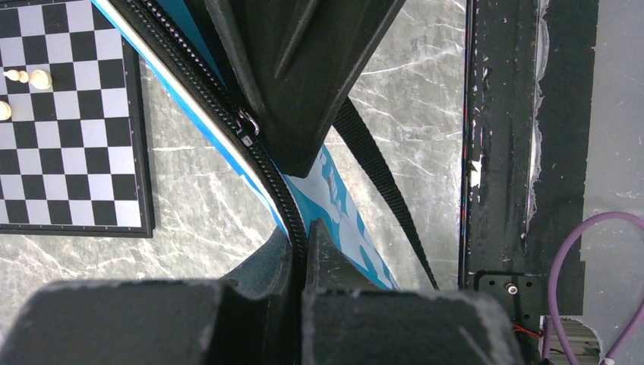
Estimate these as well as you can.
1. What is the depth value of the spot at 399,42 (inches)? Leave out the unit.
14.5
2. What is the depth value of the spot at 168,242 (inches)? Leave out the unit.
17.9
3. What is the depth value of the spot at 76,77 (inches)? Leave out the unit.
16.4
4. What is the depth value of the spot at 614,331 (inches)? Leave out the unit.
14.6
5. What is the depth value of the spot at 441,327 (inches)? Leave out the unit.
1.3
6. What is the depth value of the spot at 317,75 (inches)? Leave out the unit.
4.0
